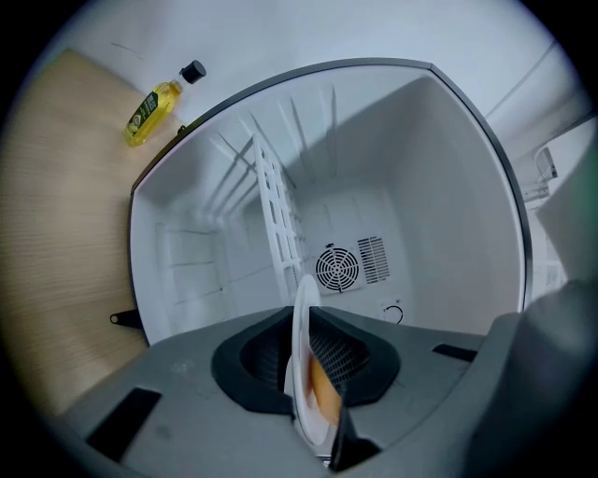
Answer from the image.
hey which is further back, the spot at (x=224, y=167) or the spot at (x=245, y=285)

the spot at (x=245, y=285)

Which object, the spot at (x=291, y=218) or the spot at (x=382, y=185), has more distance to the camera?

the spot at (x=382, y=185)

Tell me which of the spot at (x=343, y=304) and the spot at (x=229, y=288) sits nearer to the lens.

the spot at (x=343, y=304)

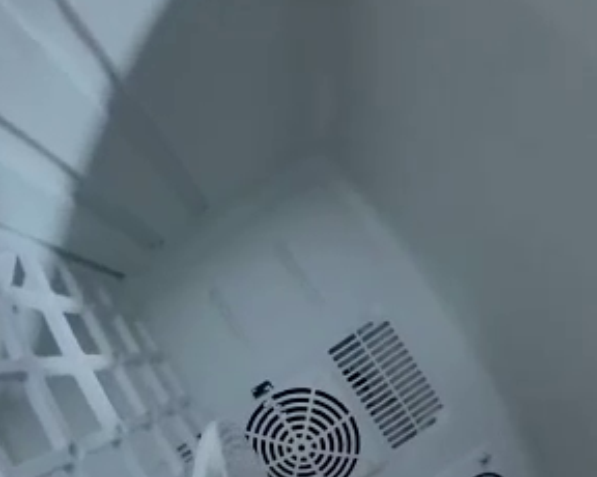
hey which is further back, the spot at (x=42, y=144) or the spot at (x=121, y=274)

the spot at (x=121, y=274)

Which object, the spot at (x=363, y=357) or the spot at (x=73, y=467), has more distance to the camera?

the spot at (x=363, y=357)

